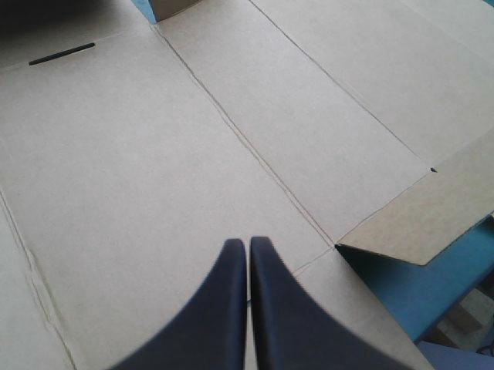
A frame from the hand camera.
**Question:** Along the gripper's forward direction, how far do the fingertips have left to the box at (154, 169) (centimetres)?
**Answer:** 19.8cm.

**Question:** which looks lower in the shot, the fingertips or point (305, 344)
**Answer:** In the shot, point (305, 344) appears lower than the fingertips.

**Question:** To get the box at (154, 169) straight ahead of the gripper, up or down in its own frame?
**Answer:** You'd move down.

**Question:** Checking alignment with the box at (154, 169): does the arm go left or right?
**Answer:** From what I can see, left.

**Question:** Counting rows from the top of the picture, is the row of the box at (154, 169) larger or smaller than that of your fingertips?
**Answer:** The row number is smaller for the box at (154, 169).

